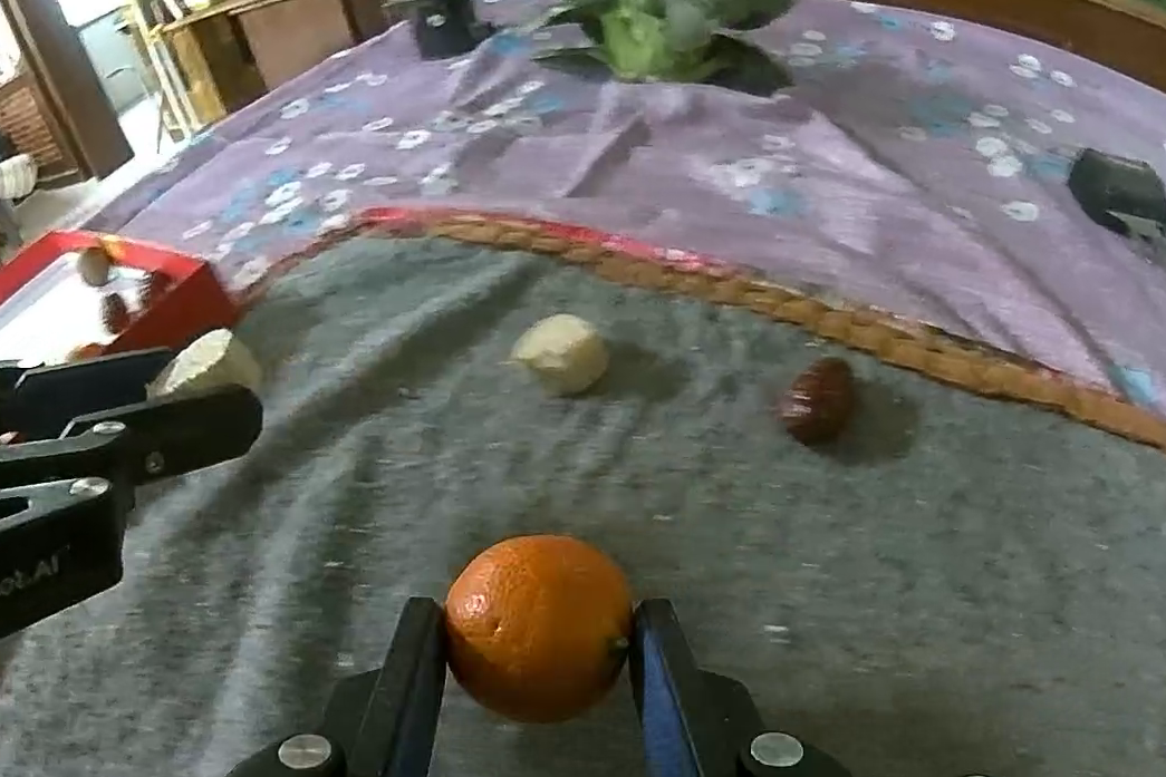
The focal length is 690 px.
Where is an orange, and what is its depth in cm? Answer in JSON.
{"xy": [540, 608], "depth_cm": 10.7}
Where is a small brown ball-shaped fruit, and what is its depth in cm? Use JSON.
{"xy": [819, 401], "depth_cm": 17.7}
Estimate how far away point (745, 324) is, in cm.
21.4
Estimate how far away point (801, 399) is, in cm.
17.9
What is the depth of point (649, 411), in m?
0.203
